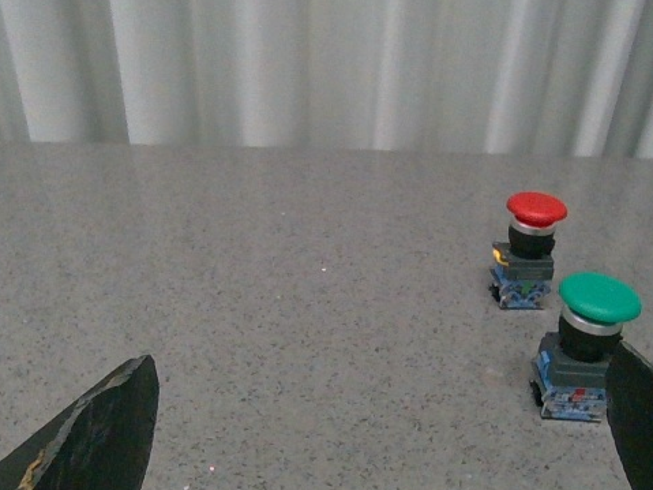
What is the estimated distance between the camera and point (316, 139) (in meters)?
0.678

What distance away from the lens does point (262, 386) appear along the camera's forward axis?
0.301m

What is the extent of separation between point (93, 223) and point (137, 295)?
0.433 ft

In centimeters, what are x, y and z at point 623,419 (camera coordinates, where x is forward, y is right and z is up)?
(9.3, 5.1, -3.0)

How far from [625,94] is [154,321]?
59.8 centimetres

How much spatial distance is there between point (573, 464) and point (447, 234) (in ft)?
0.796

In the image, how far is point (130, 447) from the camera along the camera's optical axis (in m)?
0.086

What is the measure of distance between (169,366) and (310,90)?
1.414ft

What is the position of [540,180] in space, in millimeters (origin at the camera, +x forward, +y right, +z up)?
(597, 234, 70)

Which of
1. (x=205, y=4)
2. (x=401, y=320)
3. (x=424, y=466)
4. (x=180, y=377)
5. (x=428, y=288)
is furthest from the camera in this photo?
(x=205, y=4)

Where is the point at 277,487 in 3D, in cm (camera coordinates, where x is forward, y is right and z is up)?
(24.4, -2.2, -11.0)

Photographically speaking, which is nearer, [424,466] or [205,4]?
[424,466]

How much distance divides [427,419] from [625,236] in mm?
303

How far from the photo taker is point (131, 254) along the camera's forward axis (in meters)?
0.427

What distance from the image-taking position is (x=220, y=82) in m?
0.653

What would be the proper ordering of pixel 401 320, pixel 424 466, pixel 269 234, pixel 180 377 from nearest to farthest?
pixel 424 466
pixel 180 377
pixel 401 320
pixel 269 234

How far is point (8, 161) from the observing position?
601 mm

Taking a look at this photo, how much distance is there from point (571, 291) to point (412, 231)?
22.3cm

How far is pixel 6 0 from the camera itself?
1.906 ft

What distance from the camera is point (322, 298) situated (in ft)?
1.247

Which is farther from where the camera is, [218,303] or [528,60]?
[528,60]

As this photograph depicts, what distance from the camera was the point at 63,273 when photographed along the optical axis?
0.400 meters
